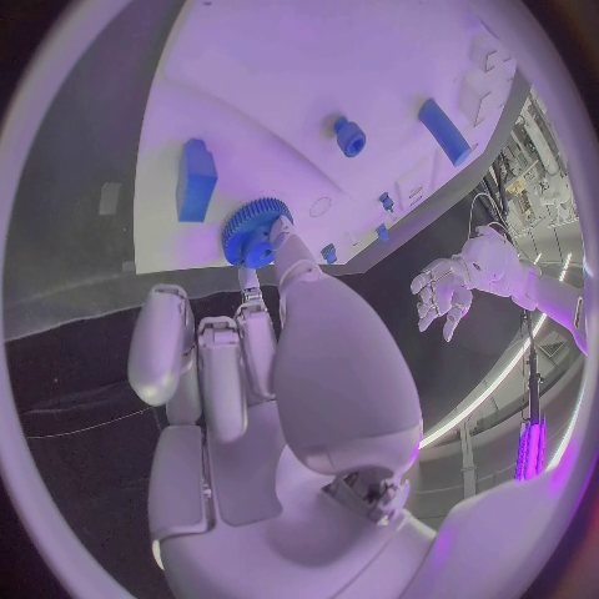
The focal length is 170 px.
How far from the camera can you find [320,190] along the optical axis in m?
0.131

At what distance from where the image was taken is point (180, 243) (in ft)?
0.343

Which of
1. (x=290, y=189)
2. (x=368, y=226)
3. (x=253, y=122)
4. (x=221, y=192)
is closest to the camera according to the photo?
(x=253, y=122)

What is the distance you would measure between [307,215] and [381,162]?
8.2cm

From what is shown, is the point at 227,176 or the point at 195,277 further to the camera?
the point at 195,277

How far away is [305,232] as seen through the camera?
0.181 m

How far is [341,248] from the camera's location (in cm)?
28.8

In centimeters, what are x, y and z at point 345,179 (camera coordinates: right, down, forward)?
(4.2, -7.8, 12.0)

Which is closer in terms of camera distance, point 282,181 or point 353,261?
point 282,181

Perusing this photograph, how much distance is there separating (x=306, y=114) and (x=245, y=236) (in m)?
0.079

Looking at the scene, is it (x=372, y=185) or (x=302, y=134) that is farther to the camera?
(x=372, y=185)

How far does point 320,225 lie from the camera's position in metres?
0.182

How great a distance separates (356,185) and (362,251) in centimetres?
26.8

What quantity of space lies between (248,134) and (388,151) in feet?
0.394

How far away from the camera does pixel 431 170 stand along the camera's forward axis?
0.515ft

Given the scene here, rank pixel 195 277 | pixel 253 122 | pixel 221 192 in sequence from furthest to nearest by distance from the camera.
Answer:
pixel 195 277 > pixel 221 192 > pixel 253 122

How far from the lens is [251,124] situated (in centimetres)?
6.3

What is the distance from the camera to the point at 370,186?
151 millimetres

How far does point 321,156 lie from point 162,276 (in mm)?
145

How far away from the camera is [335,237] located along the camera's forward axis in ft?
0.764

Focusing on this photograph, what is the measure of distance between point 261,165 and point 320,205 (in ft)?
0.250

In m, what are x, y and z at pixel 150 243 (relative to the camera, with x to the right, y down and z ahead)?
(-0.096, -0.030, 0.087)

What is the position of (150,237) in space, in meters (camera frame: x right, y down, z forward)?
(-0.093, -0.032, 0.083)
